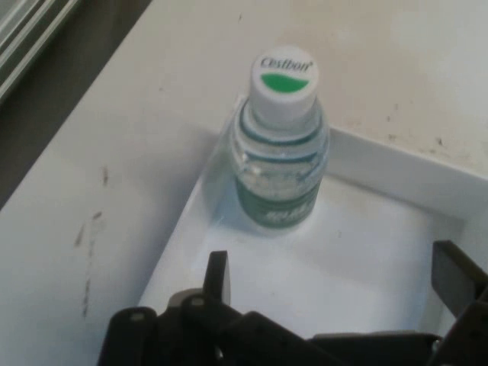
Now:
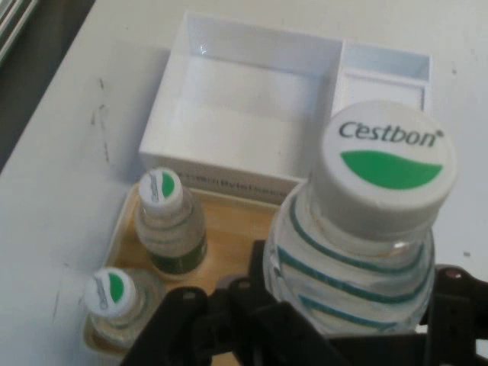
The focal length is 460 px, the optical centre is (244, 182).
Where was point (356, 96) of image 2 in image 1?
out of view
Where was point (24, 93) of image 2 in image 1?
[43, 128]
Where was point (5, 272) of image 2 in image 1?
out of view
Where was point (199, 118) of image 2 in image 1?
[238, 261]
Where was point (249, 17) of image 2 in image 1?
[344, 97]
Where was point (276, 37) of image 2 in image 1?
[385, 158]
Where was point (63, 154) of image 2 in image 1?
[25, 290]
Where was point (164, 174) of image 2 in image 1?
out of view
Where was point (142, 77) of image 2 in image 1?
[167, 175]
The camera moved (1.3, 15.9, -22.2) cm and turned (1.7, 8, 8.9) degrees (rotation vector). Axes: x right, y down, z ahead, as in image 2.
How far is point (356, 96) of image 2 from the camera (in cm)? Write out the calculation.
In image 1: out of view, so can't triangulate
Depth by eye ≈ 53.3 cm
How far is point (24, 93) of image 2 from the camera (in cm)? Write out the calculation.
In image 1: (43, 128)
Lens distortion: small
Corrected for the turn = (43, 128) rotated by (-1.7, -8, -8.9) degrees = (-44, 177)
Disparity in y = 177 - 93 = 84 px
Pixels from centre = 177 - 182 = -5 px
Depth = (focal length × move down - pixels from centre × move ahead) / disparity = (460 × 15.9 - (-5) × (-22.2)) / 84 = (7314 - 111) / 84 = 7203 / 84 = 85.8 cm
